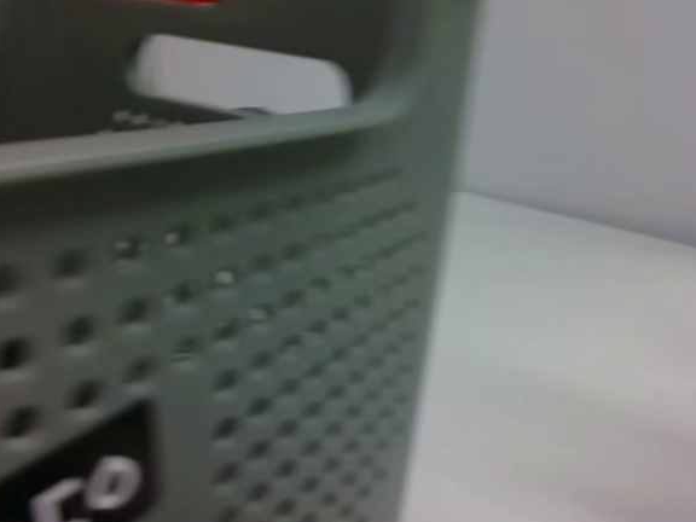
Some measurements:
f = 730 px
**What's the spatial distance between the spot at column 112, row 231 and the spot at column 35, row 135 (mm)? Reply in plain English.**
It's about 262 mm.

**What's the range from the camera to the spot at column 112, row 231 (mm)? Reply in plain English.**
It's roughly 104 mm from the lens.

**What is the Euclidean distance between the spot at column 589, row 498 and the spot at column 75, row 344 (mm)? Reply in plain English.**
It comes to 251 mm.

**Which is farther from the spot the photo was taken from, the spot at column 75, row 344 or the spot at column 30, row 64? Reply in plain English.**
The spot at column 30, row 64 lies farther out.

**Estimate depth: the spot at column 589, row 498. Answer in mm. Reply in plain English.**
Close to 299 mm.

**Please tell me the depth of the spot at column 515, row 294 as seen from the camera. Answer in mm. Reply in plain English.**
504 mm or so.

